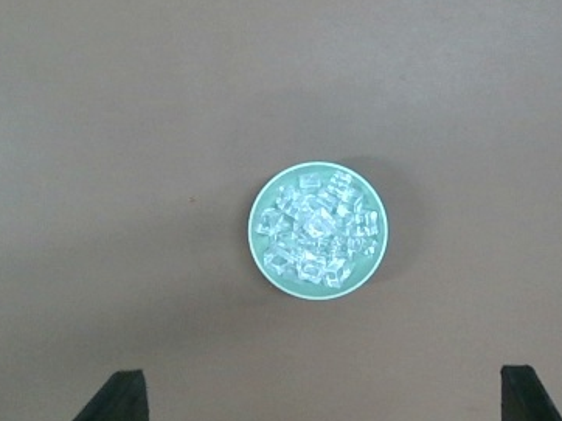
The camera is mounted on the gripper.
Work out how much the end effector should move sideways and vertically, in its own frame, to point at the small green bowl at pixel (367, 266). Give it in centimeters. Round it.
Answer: 2 centimetres right; 9 centimetres down.
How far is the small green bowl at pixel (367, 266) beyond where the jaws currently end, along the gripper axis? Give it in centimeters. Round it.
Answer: 42 centimetres.
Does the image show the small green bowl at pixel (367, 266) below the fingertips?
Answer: No.
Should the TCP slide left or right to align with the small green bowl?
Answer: Right.
